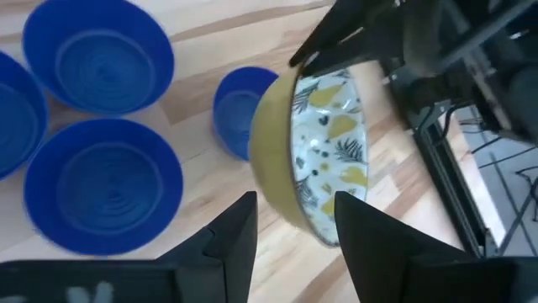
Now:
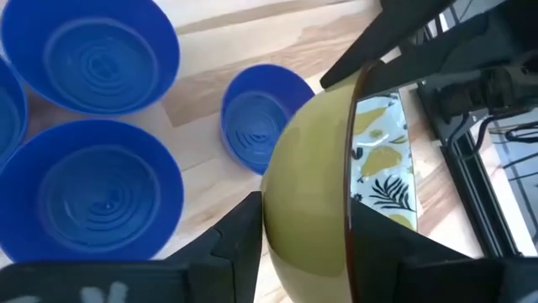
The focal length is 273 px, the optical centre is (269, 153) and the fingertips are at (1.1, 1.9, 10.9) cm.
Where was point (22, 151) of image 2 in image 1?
[44, 148]
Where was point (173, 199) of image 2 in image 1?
[174, 187]
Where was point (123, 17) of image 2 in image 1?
[123, 29]
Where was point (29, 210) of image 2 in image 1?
[50, 199]
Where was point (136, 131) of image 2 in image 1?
[139, 128]
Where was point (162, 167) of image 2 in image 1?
[163, 160]
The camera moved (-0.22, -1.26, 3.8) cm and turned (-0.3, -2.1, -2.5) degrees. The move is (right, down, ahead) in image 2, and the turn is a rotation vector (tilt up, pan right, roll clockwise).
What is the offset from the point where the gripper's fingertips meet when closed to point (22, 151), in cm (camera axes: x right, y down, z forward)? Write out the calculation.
Same point in image 1: (44, 148)
Lens distortion: small
With the camera's turn undone = (44, 148) rotated by (0.3, 2.1, 2.5) degrees = (61, 137)
Disparity in x = 61 − 22 = 39 px
Pixels from centre = 61 − 269 = -208 px
Depth = (focal length × move right − pixels from centre × move ahead) ÷ disparity = (273 × (-0.22) − (-208) × 3.8) ÷ 39 = (-60.06 − (-790.4)) ÷ 39 = 730.34 ÷ 39 = 18.7 cm
Right of the camera ≈ -17.2 cm
Down from the camera ≈ -0.2 cm
From the fingertips = (right, down, depth) − fingertips = (-17.2, -0.2, 18.7) − (1.1, 1.9, 10.9) = (-18.3, -2.1, 7.8) cm
Is that point where the fingertips would close? no
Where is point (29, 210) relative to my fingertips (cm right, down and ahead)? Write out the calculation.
Same point in image 1: (50, 199)
Lens distortion: small
With the camera's turn undone = (50, 199) rotated by (0.3, 2.1, 2.5) degrees = (64, 187)
Disparity in x = 64 − 29 = 35 px
Pixels from centre = 64 − 269 = -205 px
Depth = (focal length × move right − pixels from centre × move ahead) ÷ disparity = (273 × (-0.22) − (-205) × 3.8) ÷ 35 = (-60.06 − (-779)) ÷ 35 = 718.94 ÷ 35 = 20.5 cm
Right of the camera ≈ -18.3 cm
Down from the camera ≈ 4.4 cm
From the fingertips = (right, down, depth) − fingertips = (-18.3, 4.4, 20.5) − (1.1, 1.9, 10.9) = (-19.4, 2.5, 9.6) cm
Is that point where the fingertips would close? no
